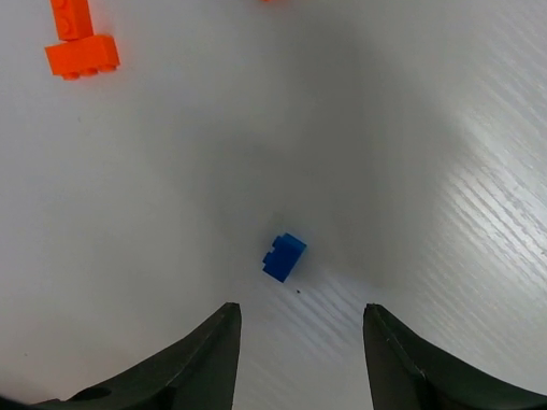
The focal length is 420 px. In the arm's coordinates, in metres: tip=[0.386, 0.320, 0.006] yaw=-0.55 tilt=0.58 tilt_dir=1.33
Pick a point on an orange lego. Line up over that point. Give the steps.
Orange lego: at (66, 20)
Spot straight below the gripper: (311, 288)
Gap right in the picture: about -0.083 m
Gap up in the picture: about 0.098 m
Picture right, in the arm's axes = (cos(yaw), sin(yaw)) = (cos(-0.55), sin(-0.55)) = (0.853, -0.523)
Picture up, in the arm's axes = (-sin(yaw), cos(yaw)) = (0.523, 0.853)
Move = gap right * picture right + gap up * picture up = -0.083 * (0.853, -0.523) + 0.098 * (0.523, 0.853) = (-0.020, 0.127) m
Goal = tip + move = (0.386, 0.320) + (-0.020, 0.127) = (0.366, 0.447) m
Length of the move = sqrt((-0.020)^2 + 0.127^2) = 0.129 m
Lined up before the move (within 0.02 m)? 0.129 >= 0.02, so no
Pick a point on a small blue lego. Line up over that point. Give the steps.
Small blue lego: at (281, 260)
Spot straight below the gripper: (311, 288)
Gap right in the picture: about -0.011 m
Gap up in the picture: about 0.013 m
Picture right, in the arm's axes = (cos(yaw), sin(yaw)) = (cos(-0.55), sin(-0.55)) = (0.853, -0.523)
Picture up, in the arm's axes = (-sin(yaw), cos(yaw)) = (0.523, 0.853)
Move = gap right * picture right + gap up * picture up = -0.011 * (0.853, -0.523) + 0.013 * (0.523, 0.853) = (-0.003, 0.017) m
Goal = tip + move = (0.386, 0.320) + (-0.003, 0.017) = (0.383, 0.337) m
Length of the move = sqrt((-0.003)^2 + 0.017^2) = 0.017 m
Lined up before the move (within 0.02 m)? 0.017 < 0.02, so yes
